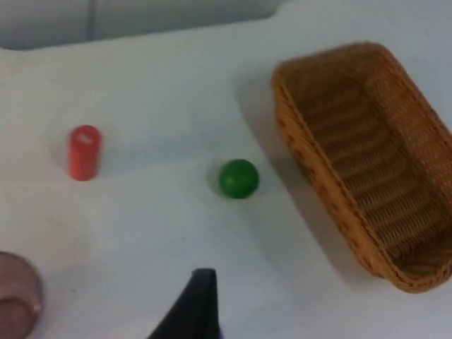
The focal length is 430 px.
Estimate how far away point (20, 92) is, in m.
0.44
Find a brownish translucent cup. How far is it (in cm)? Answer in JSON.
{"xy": [21, 286], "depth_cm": 36.3}
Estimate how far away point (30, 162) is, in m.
0.41
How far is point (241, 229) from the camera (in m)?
0.45
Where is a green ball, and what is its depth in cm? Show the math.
Location: (239, 176)
Opposite edges: (219, 179), (258, 179)
Size in pixels = 258 - 219 = 39 px
Actual size ~ 4.2 cm
Distance from the camera = focal length * actual size / size in pixels = 430 * 4.2 / 39 = 46.3 cm
